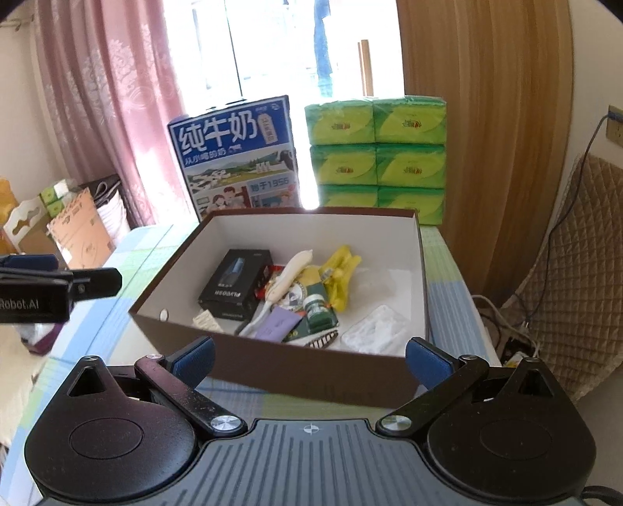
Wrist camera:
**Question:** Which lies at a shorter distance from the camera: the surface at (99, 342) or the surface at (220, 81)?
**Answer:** The surface at (99, 342).

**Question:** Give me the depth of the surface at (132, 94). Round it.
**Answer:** 112 cm.

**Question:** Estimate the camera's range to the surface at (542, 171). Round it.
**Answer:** 57 cm.

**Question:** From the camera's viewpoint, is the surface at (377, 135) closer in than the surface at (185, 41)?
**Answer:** Yep.

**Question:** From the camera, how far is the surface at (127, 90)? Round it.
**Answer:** 109 cm.

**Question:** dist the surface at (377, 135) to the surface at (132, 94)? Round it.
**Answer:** 142 cm.

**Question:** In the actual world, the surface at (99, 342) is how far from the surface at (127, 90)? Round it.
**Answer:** 140 cm.

